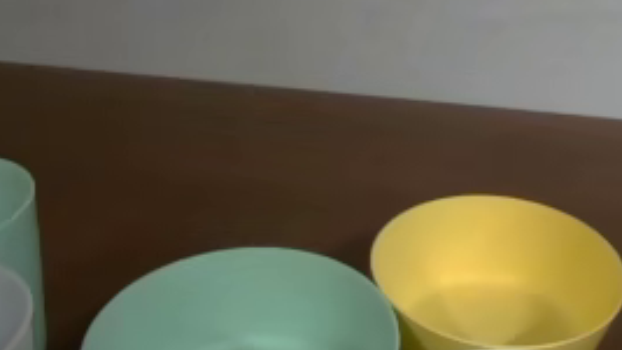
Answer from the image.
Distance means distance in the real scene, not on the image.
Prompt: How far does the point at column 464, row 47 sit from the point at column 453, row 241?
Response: 25cm.

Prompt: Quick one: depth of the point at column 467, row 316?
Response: 38cm.

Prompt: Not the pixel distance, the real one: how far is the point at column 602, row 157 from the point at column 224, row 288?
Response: 31cm.

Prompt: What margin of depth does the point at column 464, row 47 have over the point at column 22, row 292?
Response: 32cm.

